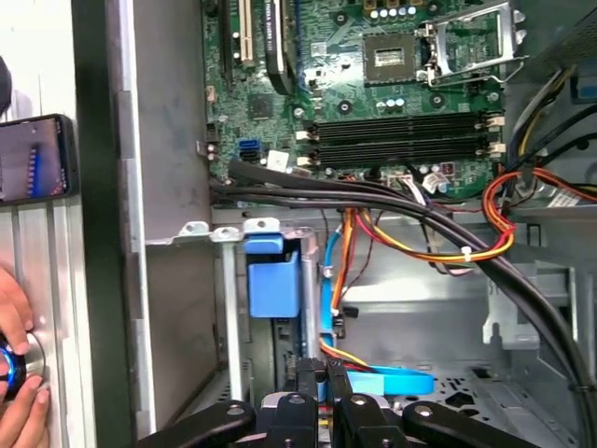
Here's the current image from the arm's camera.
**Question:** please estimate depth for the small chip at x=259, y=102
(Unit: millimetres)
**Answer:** I'd say 318 mm.

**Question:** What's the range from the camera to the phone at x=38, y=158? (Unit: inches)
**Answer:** The depth is 13.9 in.

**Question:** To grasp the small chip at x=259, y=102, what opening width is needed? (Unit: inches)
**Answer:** Close to 0.8 in.

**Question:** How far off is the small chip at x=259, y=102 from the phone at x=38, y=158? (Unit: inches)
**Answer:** Roughly 8.9 in in a straight line.

